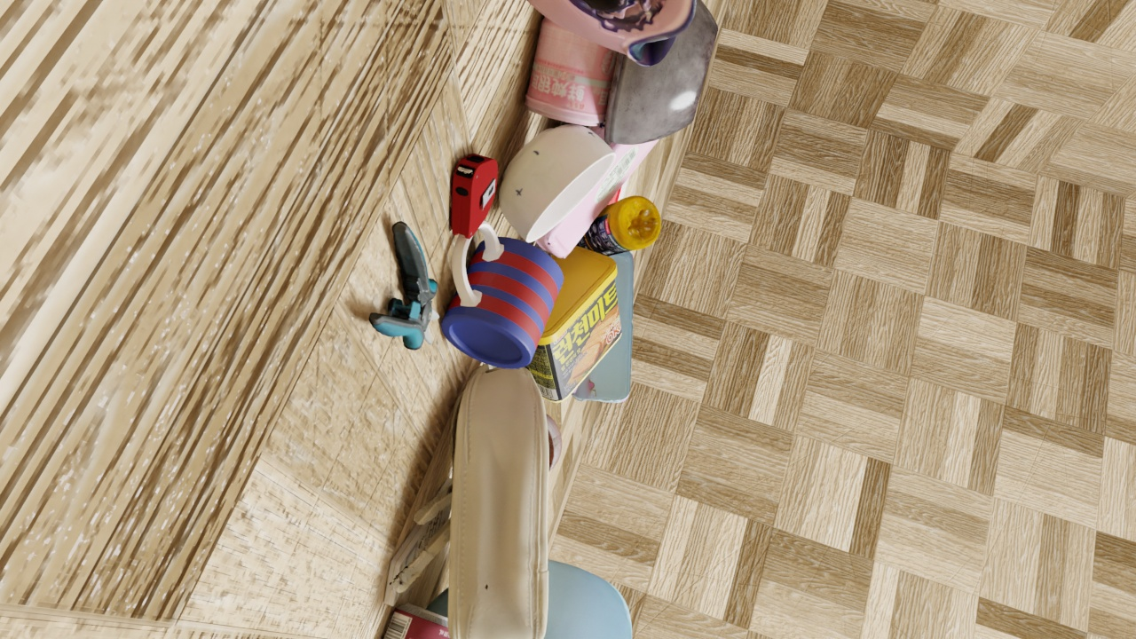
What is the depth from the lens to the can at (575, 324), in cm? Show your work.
Edge pixels: (599, 253), (559, 401)
True size across the line of sight ≈ 15.8 cm
Size in pixels = √((599 − 559)² + (401 − 253)²) = 153 px
Focal length ≈ 810 px
Distance from the camera = focal length × true size ÷ size in pixels = 810 × 15.8 ÷ 153 = 83.6 cm
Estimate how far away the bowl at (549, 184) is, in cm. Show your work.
Edge pixels: (506, 219), (593, 131)
True size across the line of sight ≈ 10.2 cm
Size in pixels = √((593 − 506)² + (219 − 131)²) = 124 px
Distance from the camera = focal length × true size ÷ size in pixels = 810 × 10.2 ÷ 124 = 66.6 cm
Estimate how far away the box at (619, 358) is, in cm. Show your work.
Edge pixels: (631, 252), (592, 400)
True size across the line of sight ≈ 18.6 cm
Size in pixels = √((631 − 592)² + (400 − 252)²) = 153 px
Distance from the camera = focal length × true size ÷ size in pixels = 810 × 18.6 ÷ 153 = 98.5 cm
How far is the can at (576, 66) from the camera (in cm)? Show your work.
Edge pixels: (574, 33), (555, 120)
True size across the line of sight ≈ 7.1 cm
Size in pixels = √((574 − 555)² + (120 − 33)²) = 89 px
Distance from the camera = focal length × true size ÷ size in pixels = 810 × 7.1 ÷ 89 = 64.6 cm
